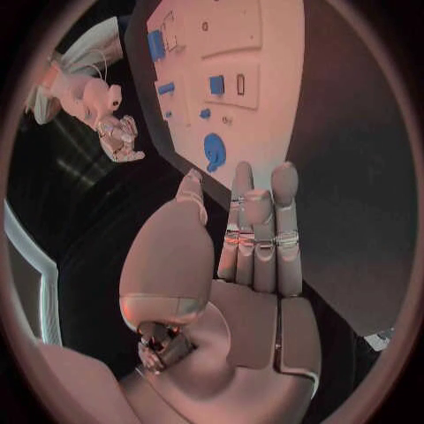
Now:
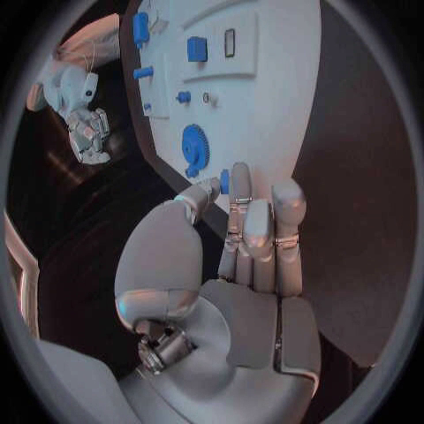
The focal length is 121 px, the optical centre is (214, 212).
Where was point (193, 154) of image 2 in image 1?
[213, 155]
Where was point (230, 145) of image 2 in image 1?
[241, 151]
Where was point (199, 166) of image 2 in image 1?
[218, 164]
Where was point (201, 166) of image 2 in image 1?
[220, 164]
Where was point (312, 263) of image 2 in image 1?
[304, 234]
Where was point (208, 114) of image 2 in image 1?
[225, 128]
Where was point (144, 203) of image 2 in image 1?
[160, 195]
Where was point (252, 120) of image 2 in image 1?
[256, 136]
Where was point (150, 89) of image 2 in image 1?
[171, 101]
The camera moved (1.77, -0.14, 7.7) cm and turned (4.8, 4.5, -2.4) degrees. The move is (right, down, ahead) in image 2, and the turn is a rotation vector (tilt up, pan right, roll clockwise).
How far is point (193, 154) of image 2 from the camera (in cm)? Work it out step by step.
In image 1: (213, 155)
Lens distortion: too large to triangulate
Estimated depth: about 19.3 cm
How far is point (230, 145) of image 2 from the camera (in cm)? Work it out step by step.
In image 1: (241, 151)
Lens distortion: too large to triangulate
Estimated depth: about 15.5 cm
